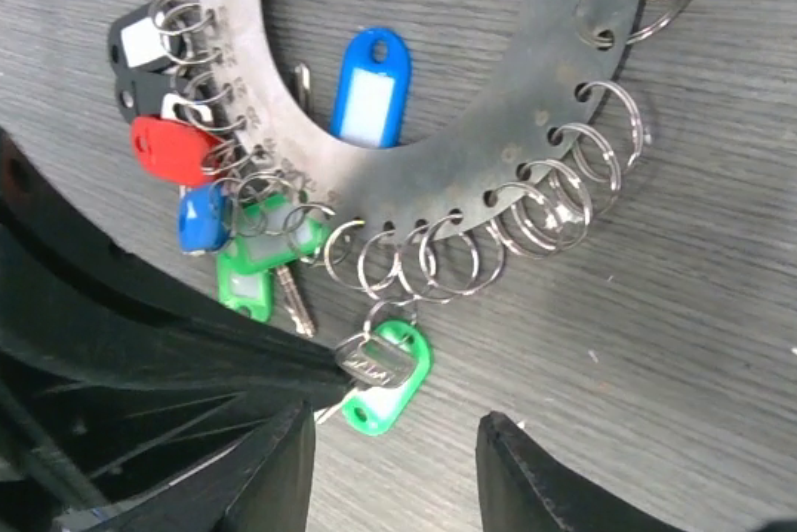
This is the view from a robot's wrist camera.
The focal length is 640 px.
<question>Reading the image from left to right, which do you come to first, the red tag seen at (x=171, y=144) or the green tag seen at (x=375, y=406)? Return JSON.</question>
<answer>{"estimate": "the red tag"}</answer>
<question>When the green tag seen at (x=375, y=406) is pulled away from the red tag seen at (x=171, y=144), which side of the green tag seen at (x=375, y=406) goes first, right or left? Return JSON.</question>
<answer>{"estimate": "right"}</answer>
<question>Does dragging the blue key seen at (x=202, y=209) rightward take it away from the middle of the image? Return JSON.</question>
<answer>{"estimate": "no"}</answer>
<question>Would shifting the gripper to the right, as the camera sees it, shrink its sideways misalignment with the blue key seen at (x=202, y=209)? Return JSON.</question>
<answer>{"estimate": "no"}</answer>
